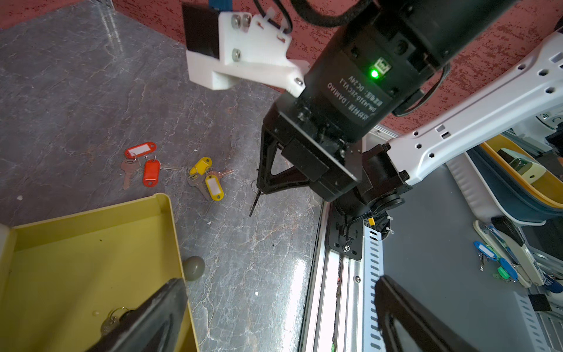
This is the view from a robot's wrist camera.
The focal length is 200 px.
line length the open yellow drawer at (75,258) to the grey marbled tabletop at (75,91) = 297 millimetres.
line length the surface at (383,245) to the surface at (45,341) = 499 millimetres.
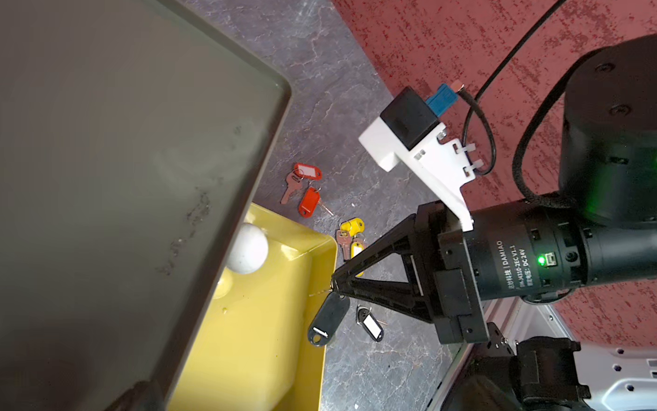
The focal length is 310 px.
line length the held key at (328,318) to the loose black-tagged key at (370,325) = 190 millimetres.
line length the surface at (246,402) to the surface at (309,215) = 229 millimetres.
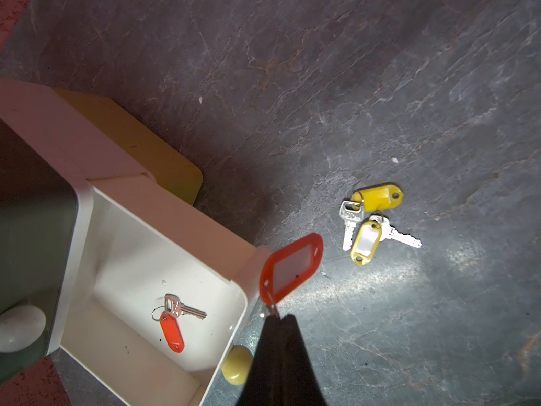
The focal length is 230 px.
line length the desk at (471,103) to the surface at (528,341) = 209 millimetres.
line length the surface at (502,187) to the surface at (515,258) = 61 millimetres.
